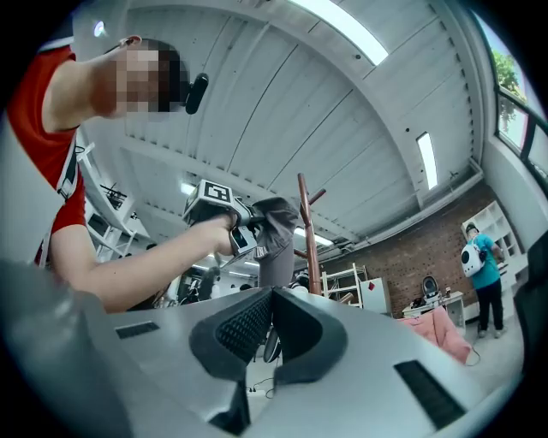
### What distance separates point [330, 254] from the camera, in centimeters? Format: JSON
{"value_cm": 385.8}

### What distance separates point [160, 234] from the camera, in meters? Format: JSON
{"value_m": 3.941}

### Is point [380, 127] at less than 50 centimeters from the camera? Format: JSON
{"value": false}

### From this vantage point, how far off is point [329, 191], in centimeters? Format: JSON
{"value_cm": 220.0}

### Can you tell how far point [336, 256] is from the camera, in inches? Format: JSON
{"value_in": 152.8}

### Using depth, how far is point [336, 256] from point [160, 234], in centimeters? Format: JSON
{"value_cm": 632.2}

